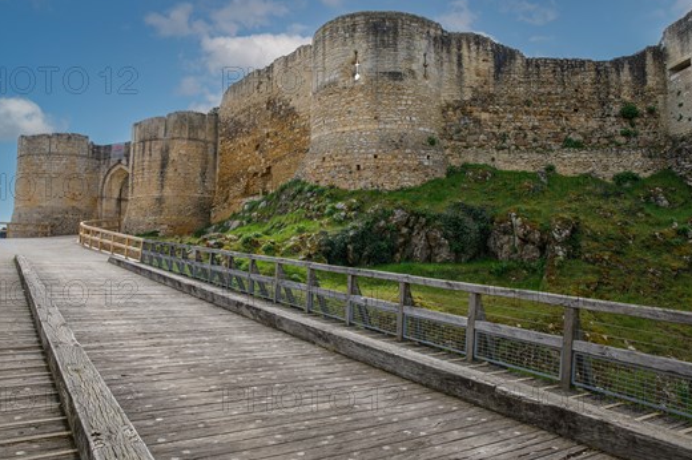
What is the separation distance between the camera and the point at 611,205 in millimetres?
17815

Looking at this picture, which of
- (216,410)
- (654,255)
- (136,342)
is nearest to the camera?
(216,410)

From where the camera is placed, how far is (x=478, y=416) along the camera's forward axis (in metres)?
3.96

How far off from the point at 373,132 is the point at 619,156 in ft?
32.2

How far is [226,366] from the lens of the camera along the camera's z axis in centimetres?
526

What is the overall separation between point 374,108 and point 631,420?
1666 cm

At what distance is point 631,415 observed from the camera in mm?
3576

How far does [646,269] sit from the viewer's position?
13.9 metres

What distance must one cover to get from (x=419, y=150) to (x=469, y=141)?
8.06ft

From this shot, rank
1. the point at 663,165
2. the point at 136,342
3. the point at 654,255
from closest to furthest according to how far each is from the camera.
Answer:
the point at 136,342 → the point at 654,255 → the point at 663,165

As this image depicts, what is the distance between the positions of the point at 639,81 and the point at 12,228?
1403 inches

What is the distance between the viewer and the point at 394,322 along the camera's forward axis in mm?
6439

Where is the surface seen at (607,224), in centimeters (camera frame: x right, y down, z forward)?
(800, -19, 1610)

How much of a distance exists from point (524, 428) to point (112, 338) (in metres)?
4.78

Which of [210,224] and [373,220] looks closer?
[373,220]

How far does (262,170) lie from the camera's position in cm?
2616

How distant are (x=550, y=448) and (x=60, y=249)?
69.1ft

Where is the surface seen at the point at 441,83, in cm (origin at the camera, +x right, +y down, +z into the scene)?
(375, -580, 2075)

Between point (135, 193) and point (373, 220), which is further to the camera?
point (135, 193)

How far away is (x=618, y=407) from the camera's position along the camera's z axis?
3748 millimetres

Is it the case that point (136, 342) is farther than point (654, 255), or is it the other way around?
point (654, 255)

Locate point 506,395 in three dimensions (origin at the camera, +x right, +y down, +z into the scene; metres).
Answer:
(1.21, 1.25, 3.99)

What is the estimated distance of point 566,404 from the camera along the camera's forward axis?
366cm
